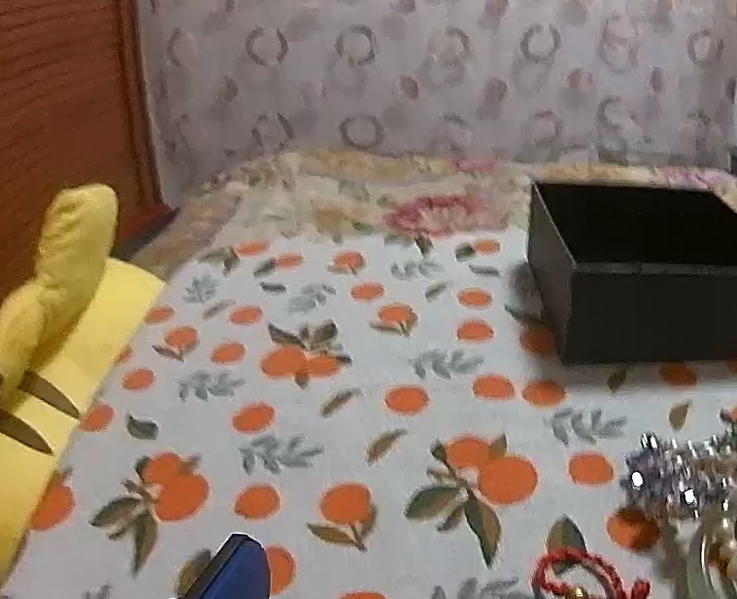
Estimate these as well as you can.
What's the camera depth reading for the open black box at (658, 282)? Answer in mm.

~258 mm

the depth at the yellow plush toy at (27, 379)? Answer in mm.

~479 mm

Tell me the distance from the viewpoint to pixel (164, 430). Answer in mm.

~279 mm

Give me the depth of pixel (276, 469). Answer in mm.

~249 mm

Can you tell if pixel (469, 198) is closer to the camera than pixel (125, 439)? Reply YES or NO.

NO

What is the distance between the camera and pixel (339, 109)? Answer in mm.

~2125 mm

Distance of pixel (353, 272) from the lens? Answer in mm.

~402 mm

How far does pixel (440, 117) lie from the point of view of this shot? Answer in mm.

~2115 mm

